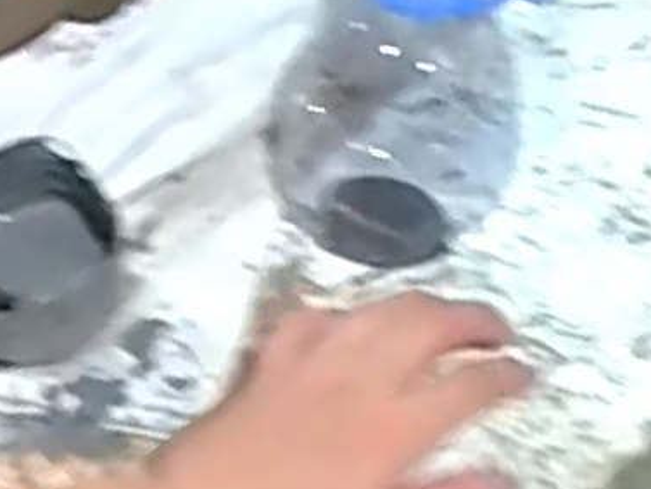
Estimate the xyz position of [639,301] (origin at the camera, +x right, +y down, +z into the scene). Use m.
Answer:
(0.125, 0.023, 0.511)

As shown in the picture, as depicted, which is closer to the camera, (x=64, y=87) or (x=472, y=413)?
(x=472, y=413)

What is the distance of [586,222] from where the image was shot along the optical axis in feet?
1.751

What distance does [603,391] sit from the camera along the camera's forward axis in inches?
19.08

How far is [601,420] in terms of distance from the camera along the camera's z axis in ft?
1.569

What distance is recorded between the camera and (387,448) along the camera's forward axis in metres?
0.432

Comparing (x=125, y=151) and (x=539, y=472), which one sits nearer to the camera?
(x=539, y=472)

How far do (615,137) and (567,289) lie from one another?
8.5 centimetres

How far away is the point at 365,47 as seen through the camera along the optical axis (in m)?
0.488

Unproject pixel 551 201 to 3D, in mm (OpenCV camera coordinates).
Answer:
(95, -18, 539)

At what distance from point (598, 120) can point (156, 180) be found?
0.195 m

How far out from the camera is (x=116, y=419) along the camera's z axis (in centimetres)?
47.5

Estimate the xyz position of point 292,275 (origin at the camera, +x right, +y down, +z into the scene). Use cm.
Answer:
(-1.3, 1.2, 52.6)

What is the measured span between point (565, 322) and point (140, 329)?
6.47 inches

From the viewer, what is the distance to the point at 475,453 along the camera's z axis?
1.519ft

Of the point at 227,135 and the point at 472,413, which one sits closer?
the point at 472,413

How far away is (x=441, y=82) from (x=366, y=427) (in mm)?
146

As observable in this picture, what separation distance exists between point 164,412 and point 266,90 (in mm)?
143

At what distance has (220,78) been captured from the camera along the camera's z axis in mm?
538

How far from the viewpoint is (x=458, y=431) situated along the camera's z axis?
0.468m

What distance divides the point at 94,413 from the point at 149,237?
0.272ft
